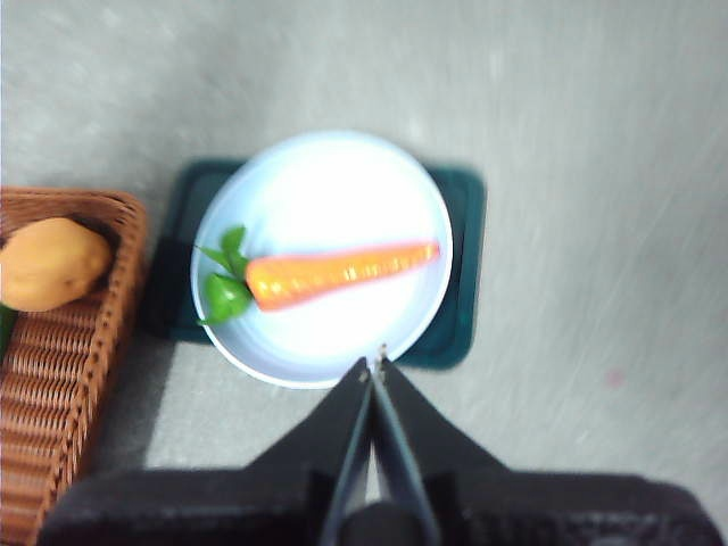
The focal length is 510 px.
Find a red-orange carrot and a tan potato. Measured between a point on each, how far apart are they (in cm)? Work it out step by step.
Red-orange carrot: pixel (281, 281), depth ≈ 34.7 cm
Tan potato: pixel (54, 258), depth ≈ 36.3 cm
Gap in the image plane ≈ 16.3 cm
Depth gap = 36.3 - 34.7 = 1.6 cm
Distance = √(gap in the image plane² + depth gap²) = √(16.3² + 1.6²) = 16.4 cm
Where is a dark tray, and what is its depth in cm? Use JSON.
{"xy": [167, 315], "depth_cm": 40.7}
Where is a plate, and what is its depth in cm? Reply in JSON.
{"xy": [332, 190], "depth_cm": 40.2}
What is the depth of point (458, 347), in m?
0.351
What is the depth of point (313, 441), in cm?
8.7
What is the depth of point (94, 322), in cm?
40.4
